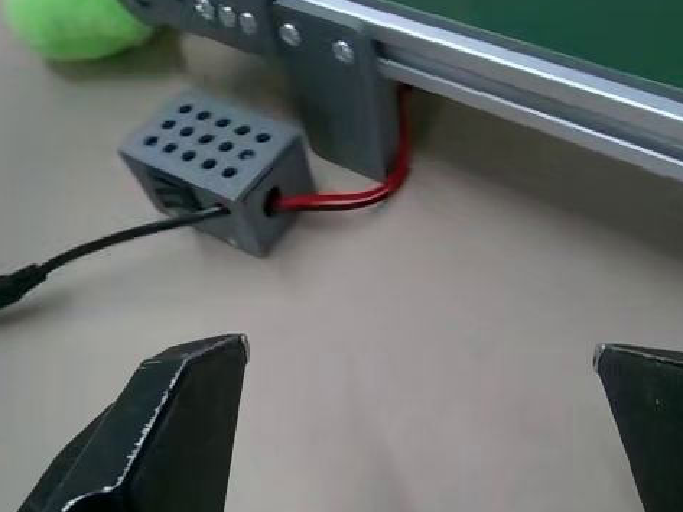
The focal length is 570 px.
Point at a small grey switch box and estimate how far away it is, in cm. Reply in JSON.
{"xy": [207, 152], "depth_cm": 20.9}
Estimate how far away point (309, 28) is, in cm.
19.5
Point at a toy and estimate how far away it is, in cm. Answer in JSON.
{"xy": [65, 19], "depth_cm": 25.9}
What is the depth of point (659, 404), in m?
0.084
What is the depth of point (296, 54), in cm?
20.9
